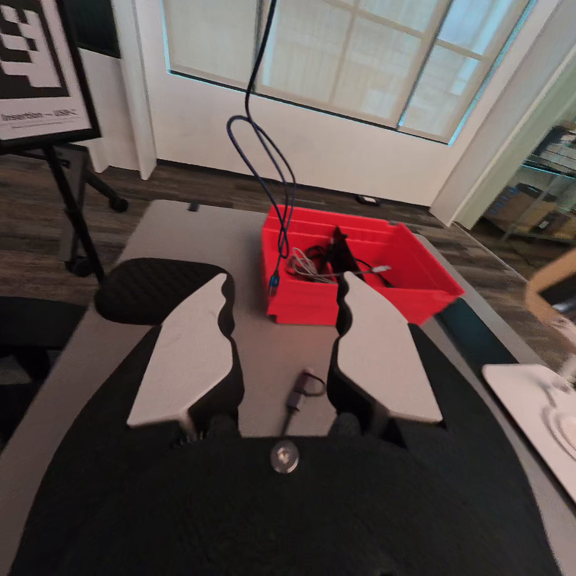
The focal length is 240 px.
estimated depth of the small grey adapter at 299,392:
30 centimeters
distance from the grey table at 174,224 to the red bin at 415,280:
50 centimeters
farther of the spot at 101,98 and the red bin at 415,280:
The spot at 101,98
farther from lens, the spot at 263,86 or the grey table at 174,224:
The spot at 263,86
